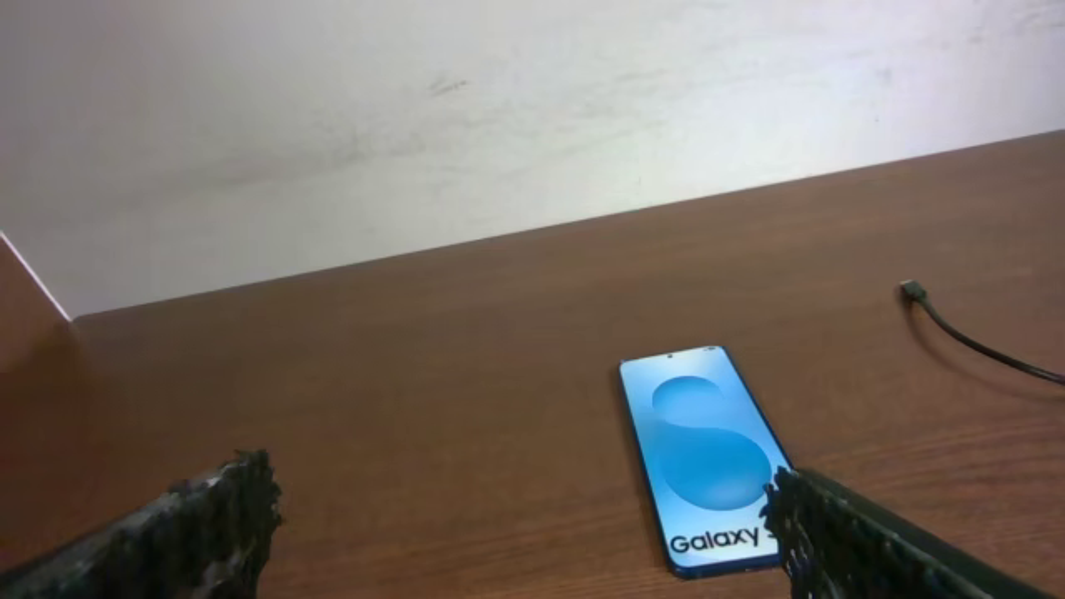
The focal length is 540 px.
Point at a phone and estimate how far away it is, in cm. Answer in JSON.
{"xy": [711, 455], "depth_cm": 29.8}
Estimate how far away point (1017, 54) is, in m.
0.552
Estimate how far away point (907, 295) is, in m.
0.393
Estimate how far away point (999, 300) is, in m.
0.371
